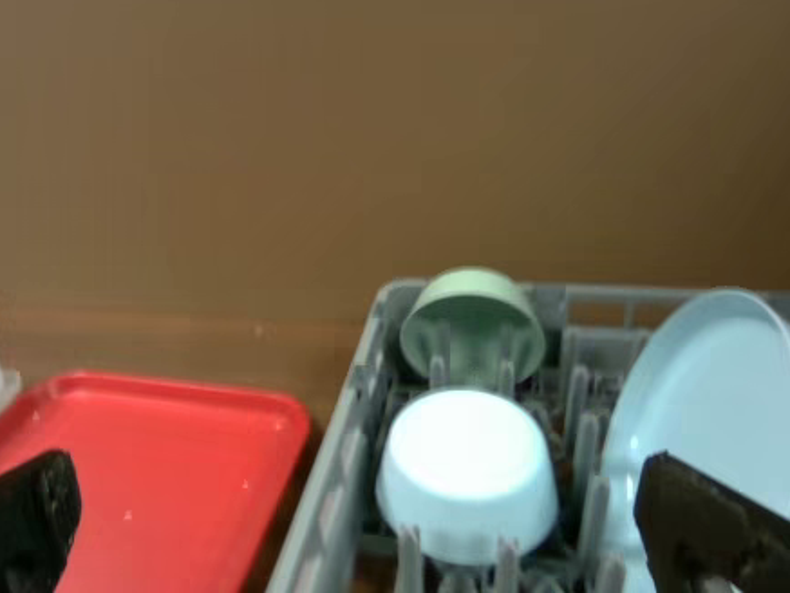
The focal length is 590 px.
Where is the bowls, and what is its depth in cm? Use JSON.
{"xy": [469, 467], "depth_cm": 35.3}
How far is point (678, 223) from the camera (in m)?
0.564
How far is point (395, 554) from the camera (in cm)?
40.0
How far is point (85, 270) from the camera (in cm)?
72.4
